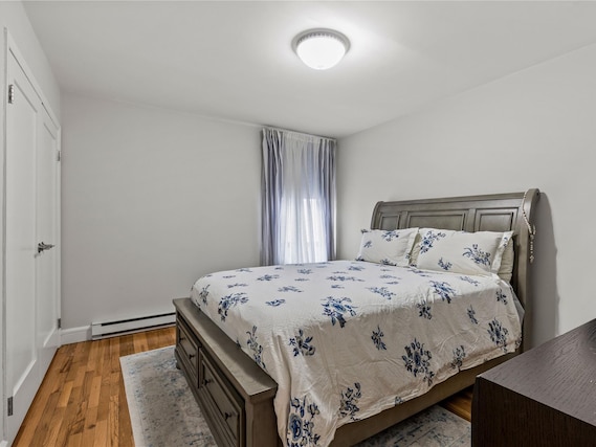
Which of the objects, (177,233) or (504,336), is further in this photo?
(177,233)

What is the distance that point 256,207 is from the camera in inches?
158

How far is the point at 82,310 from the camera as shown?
3.07m

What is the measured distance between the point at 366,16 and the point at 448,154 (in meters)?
1.78

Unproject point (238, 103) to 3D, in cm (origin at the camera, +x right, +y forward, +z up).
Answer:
(-63, 329, 128)

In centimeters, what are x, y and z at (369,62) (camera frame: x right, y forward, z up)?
(56, 243, 127)

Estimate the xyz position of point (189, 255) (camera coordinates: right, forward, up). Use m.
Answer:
(-1.26, 3.60, -0.38)

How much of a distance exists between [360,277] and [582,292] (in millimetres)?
1595

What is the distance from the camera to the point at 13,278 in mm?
1622

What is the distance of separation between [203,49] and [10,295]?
1933mm

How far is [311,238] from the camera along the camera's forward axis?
14.3ft

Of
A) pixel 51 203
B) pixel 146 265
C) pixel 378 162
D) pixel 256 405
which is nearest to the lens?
pixel 256 405

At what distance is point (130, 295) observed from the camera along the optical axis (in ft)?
10.8

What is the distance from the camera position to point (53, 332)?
2667mm

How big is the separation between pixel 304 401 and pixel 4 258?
154 cm

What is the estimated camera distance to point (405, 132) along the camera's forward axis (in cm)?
360

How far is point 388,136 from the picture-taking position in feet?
12.6

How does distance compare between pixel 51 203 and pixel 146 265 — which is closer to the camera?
pixel 51 203

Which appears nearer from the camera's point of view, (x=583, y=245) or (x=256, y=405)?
(x=256, y=405)

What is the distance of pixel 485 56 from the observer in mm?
2330

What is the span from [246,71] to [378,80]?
3.80 ft

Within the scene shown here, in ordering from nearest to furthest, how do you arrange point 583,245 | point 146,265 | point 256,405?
1. point 256,405
2. point 583,245
3. point 146,265

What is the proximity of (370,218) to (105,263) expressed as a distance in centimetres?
311
